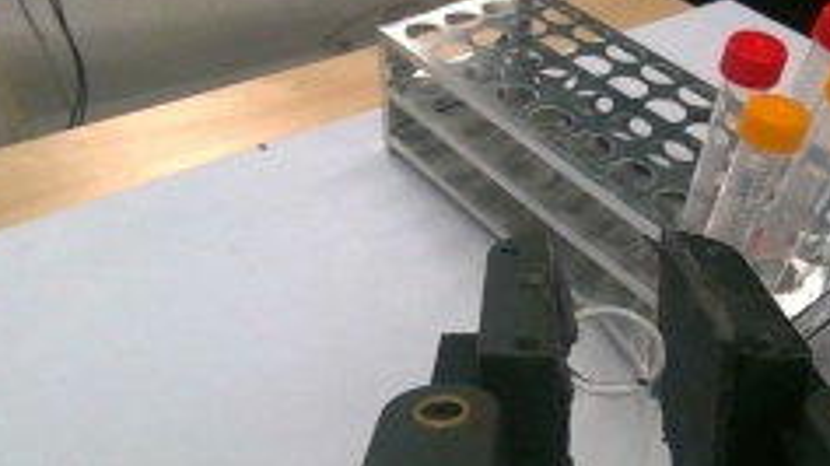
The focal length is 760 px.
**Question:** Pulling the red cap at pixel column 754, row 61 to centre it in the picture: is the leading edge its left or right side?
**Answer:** left

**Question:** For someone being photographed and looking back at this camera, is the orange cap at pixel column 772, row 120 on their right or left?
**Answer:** left

